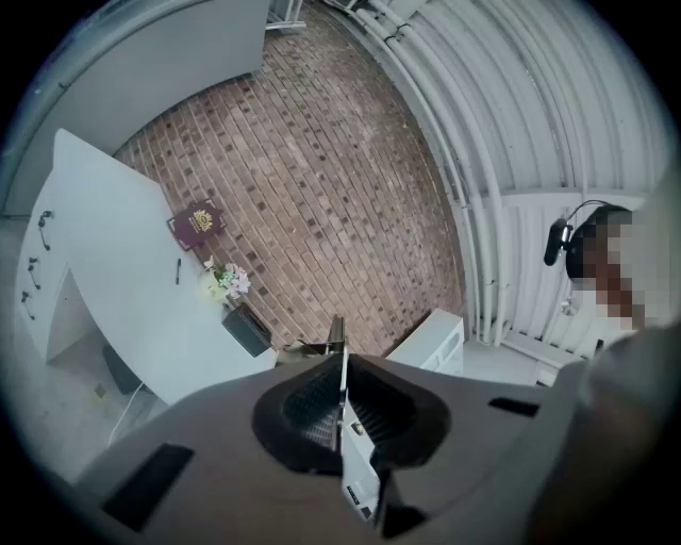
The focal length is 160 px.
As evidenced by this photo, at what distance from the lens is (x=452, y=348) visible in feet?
3.64

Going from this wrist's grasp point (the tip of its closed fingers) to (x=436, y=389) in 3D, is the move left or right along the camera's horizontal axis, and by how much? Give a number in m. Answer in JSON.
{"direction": "right", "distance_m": 0.031}

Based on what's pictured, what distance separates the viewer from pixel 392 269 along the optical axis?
1090mm

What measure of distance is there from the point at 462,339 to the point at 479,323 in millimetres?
839

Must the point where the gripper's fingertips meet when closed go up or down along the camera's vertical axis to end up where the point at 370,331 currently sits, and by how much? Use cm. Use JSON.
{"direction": "down", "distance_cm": 36.6}

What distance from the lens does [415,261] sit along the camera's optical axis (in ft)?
3.83

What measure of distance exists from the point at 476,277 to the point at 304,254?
65.82 inches

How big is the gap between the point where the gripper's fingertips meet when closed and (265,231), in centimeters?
79.2

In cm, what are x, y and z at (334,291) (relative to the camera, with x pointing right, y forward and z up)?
(-5.8, 94.5, -10.4)

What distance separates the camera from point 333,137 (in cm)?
77.3

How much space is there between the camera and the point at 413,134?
0.99 metres

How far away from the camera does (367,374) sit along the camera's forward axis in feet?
0.26

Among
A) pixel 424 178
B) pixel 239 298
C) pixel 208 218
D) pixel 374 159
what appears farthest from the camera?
pixel 424 178

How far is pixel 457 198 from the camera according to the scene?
1.21m

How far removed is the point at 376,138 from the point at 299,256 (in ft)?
3.03

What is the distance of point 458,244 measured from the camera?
1391 mm

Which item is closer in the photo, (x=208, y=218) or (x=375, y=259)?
(x=208, y=218)

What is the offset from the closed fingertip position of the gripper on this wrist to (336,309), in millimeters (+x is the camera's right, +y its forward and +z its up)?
(-55, 861, -166)

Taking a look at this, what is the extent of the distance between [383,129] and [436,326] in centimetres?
153.3

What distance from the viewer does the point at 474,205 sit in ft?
3.45

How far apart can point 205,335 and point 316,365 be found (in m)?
0.56

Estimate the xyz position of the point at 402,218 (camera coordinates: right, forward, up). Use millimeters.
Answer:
(410, 1057, 387)

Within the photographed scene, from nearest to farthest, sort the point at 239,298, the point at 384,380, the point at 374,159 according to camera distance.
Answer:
1. the point at 384,380
2. the point at 239,298
3. the point at 374,159

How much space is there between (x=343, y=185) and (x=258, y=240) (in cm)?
55.5

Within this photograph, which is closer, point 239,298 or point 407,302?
point 239,298

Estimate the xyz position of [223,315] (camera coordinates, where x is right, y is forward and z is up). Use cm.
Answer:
(-51.0, 57.5, -17.8)

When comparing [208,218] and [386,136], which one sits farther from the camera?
[386,136]
